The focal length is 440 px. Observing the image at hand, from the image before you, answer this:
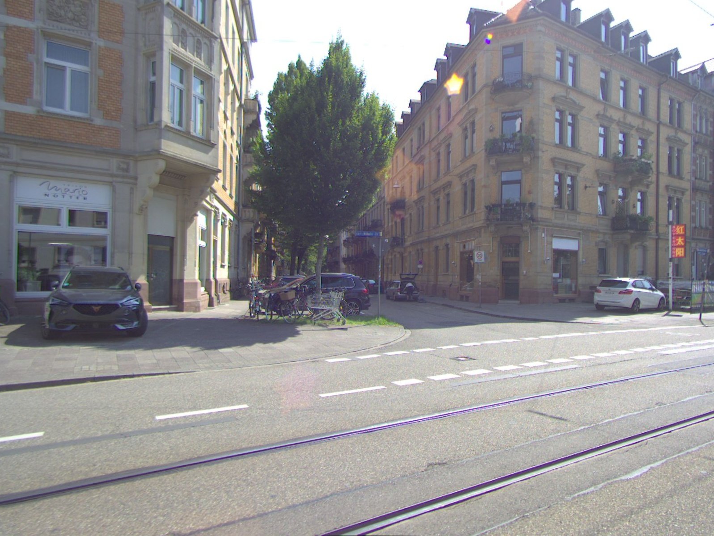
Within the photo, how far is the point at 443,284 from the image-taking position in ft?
105

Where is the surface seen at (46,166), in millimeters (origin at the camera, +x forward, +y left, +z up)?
(13353, 9244, 2896)

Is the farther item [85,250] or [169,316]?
[85,250]

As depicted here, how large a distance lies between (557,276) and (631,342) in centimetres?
1751

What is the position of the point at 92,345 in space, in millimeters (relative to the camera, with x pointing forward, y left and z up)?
(8315, 4928, -1397)

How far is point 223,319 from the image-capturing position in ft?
41.2

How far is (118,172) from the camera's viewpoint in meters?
14.2

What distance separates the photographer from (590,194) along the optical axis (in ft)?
90.0

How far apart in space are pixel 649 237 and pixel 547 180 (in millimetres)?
12128

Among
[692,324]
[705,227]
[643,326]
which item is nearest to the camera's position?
[643,326]

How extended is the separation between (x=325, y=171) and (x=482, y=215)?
15.0 meters

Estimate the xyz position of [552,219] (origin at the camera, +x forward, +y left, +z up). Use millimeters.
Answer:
(25041, -11275, 2667)

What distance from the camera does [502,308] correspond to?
20.1 meters

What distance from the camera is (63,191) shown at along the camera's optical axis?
44.9 ft

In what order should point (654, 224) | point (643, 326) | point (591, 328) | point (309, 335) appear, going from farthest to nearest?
point (654, 224)
point (643, 326)
point (591, 328)
point (309, 335)

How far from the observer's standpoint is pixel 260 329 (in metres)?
11.0

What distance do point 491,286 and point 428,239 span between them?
458 inches

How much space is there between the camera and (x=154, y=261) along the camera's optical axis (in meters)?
15.7

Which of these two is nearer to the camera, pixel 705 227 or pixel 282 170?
pixel 282 170

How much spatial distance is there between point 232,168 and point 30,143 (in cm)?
1559

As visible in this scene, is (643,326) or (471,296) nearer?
(643,326)

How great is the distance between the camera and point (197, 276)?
17.5m

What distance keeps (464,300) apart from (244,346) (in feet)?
59.6
